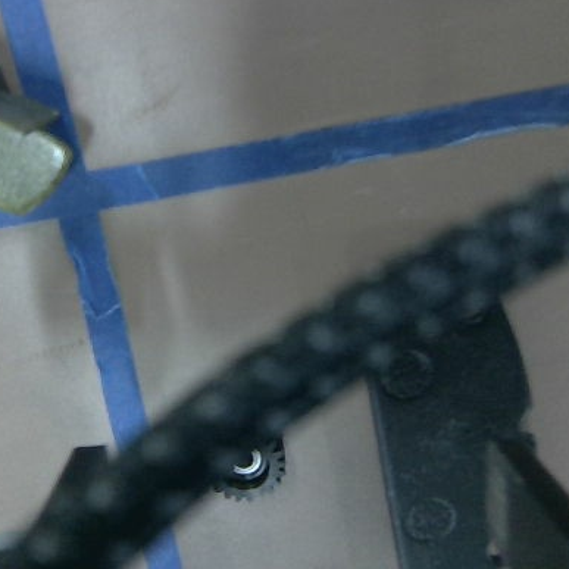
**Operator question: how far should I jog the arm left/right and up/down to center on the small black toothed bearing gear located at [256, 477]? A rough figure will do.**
Left by 1 cm, down by 2 cm.

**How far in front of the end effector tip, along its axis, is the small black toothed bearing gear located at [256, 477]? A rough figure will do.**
3 cm.

